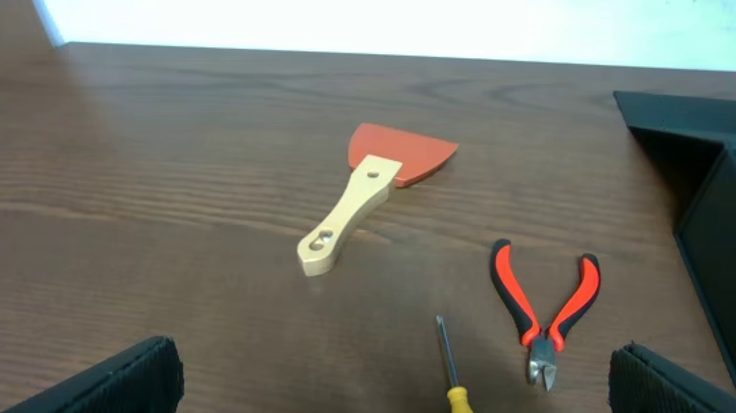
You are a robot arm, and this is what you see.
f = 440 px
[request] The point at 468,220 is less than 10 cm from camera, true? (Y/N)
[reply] N
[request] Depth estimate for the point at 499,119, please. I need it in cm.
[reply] 45.7
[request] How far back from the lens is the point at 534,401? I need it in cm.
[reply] 23.1
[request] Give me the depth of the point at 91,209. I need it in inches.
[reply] 14.7
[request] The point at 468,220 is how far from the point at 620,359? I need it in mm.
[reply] 255
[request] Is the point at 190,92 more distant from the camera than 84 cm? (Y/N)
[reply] N
